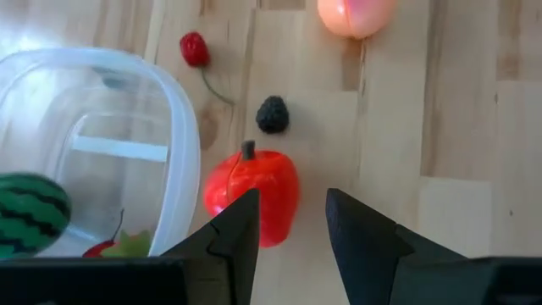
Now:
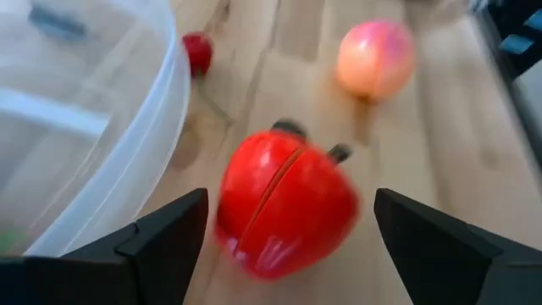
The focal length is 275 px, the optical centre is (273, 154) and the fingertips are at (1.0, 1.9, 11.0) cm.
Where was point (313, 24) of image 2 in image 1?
out of view
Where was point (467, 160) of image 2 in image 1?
[476, 77]
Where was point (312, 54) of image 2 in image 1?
[300, 2]
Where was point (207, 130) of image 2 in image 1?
[218, 113]
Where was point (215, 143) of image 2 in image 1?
[226, 122]
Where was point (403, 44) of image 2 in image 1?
out of view
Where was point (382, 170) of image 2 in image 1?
[369, 113]
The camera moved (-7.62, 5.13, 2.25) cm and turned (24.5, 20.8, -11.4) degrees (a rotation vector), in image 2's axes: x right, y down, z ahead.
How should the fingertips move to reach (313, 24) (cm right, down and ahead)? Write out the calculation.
Same point in image 1: out of view, so can't triangulate
Depth by eye ~ 23.3 cm
Right of the camera ~ 3.5 cm
Down from the camera ~ -11.2 cm
From the fingertips = (right, down, depth) - fingertips = (3.5, -11.2, 23.3) - (1.0, 1.9, 11.0) = (2.5, -13.1, 12.3) cm
Between the fingers? no
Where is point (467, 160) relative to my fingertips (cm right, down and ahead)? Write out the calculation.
Same point in image 1: (476, 77)
Lens distortion: small
Corrected for the turn = (476, 77) rotated by (-24.5, -20.8, 11.4) degrees = (348, 226)
Parallax in x = 348 - 467 = -119 px
Pixels from centre = 348 - 273 = 75 px
Depth = (focal length * move right - pixels from centre * move ahead) / parallax = (275 * (-7.62) - 75 * 2.25) / (-119) = (-2095.5 - 168.75) / (-119) = -2264.25 / (-119) = 19.0 cm
Right of the camera ~ 13.6 cm
Down from the camera ~ 0.4 cm
From the fingertips = (right, down, depth) - fingertips = (13.6, 0.4, 19.0) - (1.0, 1.9, 11.0) = (12.6, -1.5, 8.0) cm
Between the fingers? no
